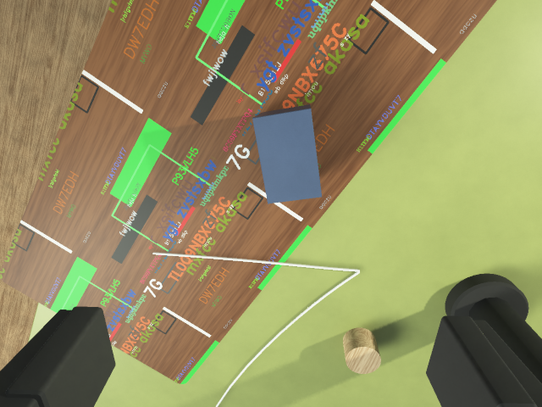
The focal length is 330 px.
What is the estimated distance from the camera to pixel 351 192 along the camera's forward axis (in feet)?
1.30

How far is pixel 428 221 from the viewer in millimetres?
399

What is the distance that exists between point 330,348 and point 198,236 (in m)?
0.25

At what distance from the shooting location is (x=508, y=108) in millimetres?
350

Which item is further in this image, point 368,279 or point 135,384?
point 135,384

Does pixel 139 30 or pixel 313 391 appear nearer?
pixel 139 30

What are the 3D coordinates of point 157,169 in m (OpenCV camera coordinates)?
(-0.141, -0.042, 0.410)

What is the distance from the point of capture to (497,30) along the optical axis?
0.33 meters

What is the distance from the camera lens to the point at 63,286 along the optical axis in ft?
1.59

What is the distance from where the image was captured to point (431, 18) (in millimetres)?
328

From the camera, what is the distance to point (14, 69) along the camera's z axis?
116.9 cm

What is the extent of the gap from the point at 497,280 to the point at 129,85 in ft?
1.61

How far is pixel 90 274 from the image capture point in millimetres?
473

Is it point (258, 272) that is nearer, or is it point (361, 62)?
point (361, 62)

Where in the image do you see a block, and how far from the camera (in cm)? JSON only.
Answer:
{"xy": [288, 153], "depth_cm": 31.7}

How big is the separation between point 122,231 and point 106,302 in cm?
12.3

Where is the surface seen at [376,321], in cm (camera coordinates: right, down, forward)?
(14.4, 16.2, 45.4)

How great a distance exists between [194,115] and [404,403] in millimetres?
506

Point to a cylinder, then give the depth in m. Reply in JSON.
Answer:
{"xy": [361, 351], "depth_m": 0.429}
